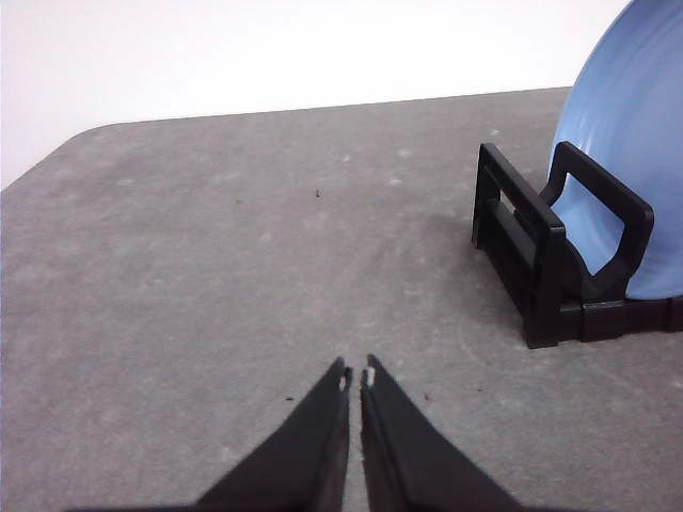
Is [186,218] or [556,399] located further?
[186,218]

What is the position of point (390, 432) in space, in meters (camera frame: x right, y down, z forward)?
(0.006, 0.032, 0.087)

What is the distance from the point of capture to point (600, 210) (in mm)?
329

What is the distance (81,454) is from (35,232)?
0.928ft

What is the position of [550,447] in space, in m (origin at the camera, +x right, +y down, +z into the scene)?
(0.090, 0.089, 0.226)

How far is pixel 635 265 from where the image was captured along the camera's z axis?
260 millimetres

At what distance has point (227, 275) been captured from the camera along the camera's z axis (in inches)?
14.27

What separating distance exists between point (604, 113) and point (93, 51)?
0.633m

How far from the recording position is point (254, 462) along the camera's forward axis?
78 millimetres

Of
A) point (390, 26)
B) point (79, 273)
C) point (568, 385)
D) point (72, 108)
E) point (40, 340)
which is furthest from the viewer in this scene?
point (72, 108)

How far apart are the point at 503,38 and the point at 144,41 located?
48.0cm

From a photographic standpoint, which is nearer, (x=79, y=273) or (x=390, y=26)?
(x=79, y=273)

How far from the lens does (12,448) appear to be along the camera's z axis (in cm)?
24.8

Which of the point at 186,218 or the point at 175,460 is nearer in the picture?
the point at 175,460

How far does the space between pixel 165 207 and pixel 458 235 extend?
277mm

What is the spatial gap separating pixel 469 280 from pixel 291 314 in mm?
124

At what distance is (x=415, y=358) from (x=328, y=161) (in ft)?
1.011

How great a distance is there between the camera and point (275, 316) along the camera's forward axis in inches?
12.58

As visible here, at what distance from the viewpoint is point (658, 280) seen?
266 mm

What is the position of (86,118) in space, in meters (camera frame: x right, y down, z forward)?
(-0.383, -0.195, 0.697)

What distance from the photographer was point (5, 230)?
1.484 feet

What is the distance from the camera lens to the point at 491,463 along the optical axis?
0.221 metres

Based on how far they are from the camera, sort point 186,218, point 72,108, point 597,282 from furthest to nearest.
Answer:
1. point 72,108
2. point 186,218
3. point 597,282
